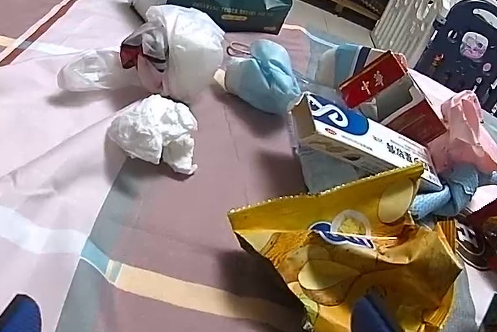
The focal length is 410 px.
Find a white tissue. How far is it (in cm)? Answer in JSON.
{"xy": [153, 130], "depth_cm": 23.2}
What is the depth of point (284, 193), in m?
0.28
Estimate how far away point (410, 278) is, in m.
0.18
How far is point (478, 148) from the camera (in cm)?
27.2
